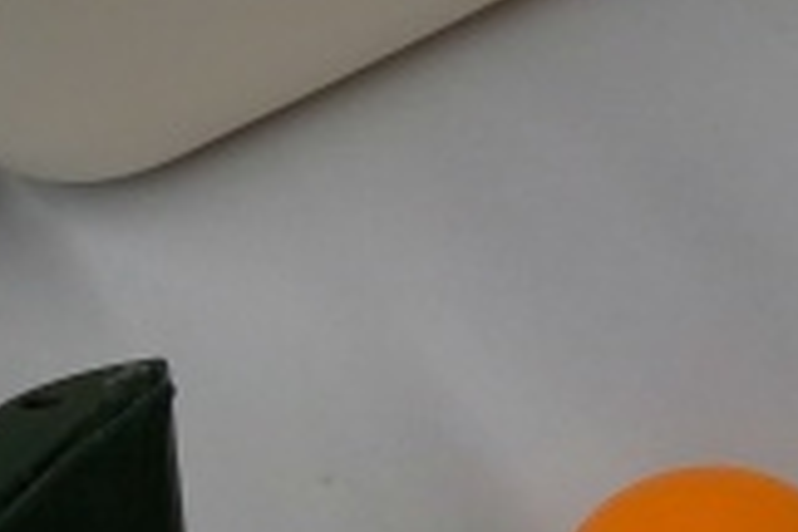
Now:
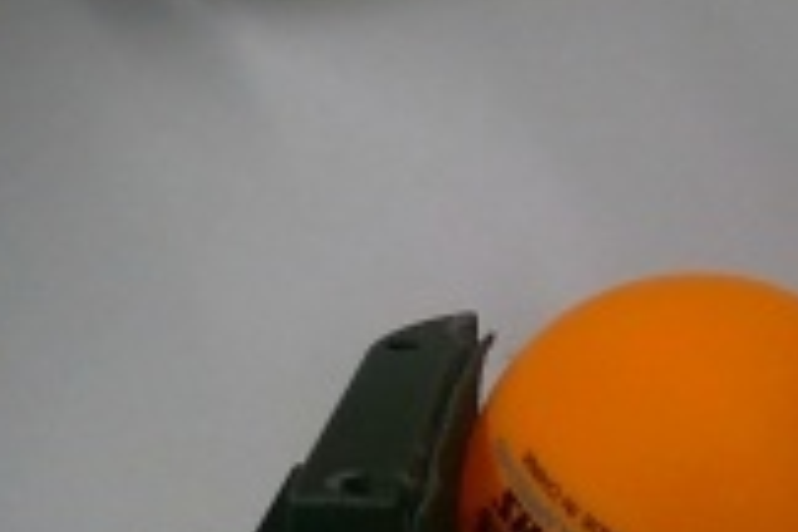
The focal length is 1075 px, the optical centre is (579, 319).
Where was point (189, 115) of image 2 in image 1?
[45, 317]
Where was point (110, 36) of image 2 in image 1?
out of view
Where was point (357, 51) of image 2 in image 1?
[191, 242]
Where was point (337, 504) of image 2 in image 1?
on the gripper
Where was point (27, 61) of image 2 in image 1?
out of view
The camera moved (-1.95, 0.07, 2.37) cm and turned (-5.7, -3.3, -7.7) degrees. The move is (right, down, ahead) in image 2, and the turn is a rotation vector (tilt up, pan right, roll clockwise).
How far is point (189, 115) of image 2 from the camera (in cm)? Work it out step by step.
In image 1: (45, 317)
Lens distortion: small
With the camera's turn undone = (45, 317) rotated by (5.7, 3.3, 7.7) degrees = (128, 145)
Parallax in x = 128 - 189 = -61 px
Pixels from centre = 128 - 579 = -451 px
Depth = (focal length * move right - pixels from centre * move ahead) / parallax = (1075 * (-1.95) - (-451) * 2.37) / (-61) = (-2096.25 - (-1068.87)) / (-61) = -1027.38 / (-61) = 16.8 cm
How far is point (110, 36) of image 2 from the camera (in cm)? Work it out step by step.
In image 1: out of view, so can't triangulate
Estimated depth ~ 17.1 cm
